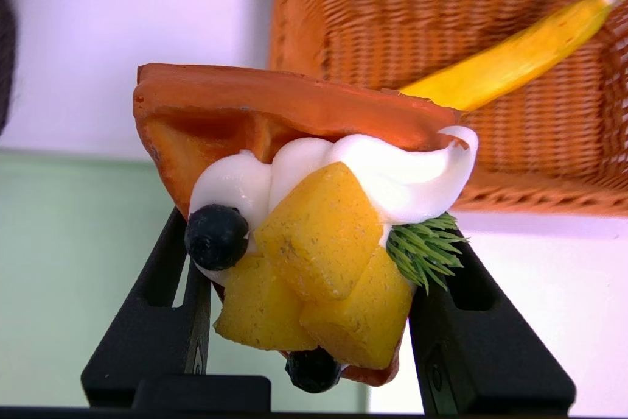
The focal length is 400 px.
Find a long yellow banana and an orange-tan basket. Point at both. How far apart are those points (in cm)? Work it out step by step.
Long yellow banana: pixel (487, 75), depth: about 28.3 cm
Orange-tan basket: pixel (369, 33), depth: about 32.4 cm
Offset across the image: about 8.9 cm
Depth offset = 32.4 - 28.3 = 4.1 cm
Straight-line distance = sqrt(offset across the image^2 + depth offset^2) = sqrt(8.9^2 + 4.1^2) = 9.8 cm
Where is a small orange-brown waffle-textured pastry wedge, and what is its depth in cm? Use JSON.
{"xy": [214, 110], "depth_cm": 9.3}
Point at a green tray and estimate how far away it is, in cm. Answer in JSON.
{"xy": [36, 226], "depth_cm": 32.9}
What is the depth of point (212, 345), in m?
0.31
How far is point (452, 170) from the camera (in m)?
0.09
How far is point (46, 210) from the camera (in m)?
0.33
